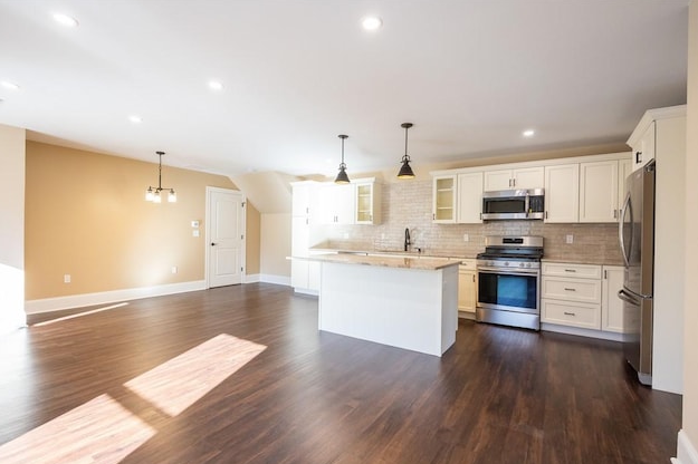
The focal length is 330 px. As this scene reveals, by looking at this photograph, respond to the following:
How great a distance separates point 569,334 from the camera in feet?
14.4

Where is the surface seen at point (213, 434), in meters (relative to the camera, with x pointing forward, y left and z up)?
(2.12, 0.87, -1.30)

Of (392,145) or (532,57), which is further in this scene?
(392,145)

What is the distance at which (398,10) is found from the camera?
6.38 ft

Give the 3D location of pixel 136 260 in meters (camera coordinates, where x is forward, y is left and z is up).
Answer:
(6.13, 3.94, -0.53)

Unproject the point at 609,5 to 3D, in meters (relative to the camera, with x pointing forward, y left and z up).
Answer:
(1.87, -1.46, 1.28)

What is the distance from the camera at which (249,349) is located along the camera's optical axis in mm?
3595

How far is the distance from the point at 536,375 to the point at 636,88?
8.90 feet

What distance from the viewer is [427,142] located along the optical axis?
462 centimetres

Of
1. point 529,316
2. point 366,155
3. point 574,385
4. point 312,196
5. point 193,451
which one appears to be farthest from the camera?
point 312,196

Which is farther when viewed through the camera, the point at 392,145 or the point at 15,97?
the point at 392,145

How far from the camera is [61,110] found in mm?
3634

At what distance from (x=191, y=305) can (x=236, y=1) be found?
5.04m

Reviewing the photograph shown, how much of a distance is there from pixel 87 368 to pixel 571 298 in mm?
5495

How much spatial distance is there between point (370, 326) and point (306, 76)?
279 centimetres

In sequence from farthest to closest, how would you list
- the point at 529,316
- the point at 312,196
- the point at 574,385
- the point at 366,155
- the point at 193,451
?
the point at 312,196, the point at 366,155, the point at 529,316, the point at 574,385, the point at 193,451

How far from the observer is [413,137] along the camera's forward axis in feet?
14.6

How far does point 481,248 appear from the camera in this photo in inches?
214

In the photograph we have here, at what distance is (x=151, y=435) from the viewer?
210 cm

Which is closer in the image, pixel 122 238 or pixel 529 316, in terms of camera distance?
pixel 529 316

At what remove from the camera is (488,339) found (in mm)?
4127

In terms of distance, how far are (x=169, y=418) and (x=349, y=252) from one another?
4.45 metres

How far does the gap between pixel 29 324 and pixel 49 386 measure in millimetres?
2513
